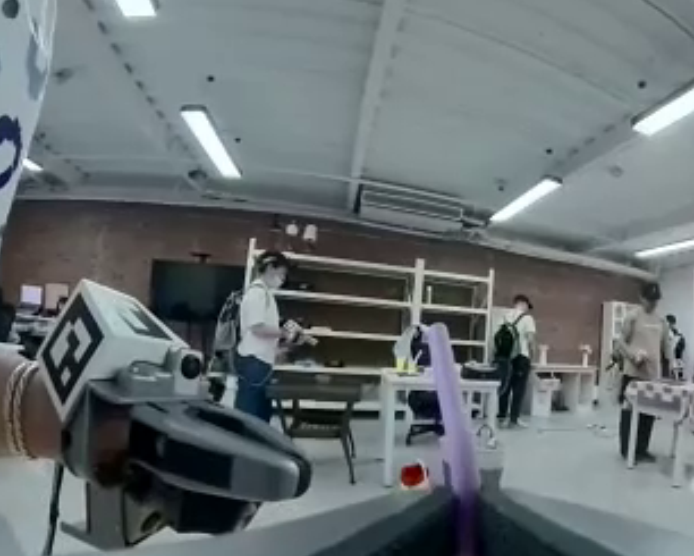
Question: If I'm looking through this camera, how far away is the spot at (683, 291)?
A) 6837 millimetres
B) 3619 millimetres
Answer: B

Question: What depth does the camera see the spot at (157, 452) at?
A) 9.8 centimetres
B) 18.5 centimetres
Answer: B

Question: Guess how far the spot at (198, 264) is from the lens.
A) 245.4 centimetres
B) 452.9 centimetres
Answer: B

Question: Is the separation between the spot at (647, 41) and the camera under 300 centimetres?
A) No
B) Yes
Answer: B

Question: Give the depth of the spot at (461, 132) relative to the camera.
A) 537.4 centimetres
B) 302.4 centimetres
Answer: B

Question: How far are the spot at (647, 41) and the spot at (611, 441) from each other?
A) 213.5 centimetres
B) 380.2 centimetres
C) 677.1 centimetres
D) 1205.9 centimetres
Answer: B

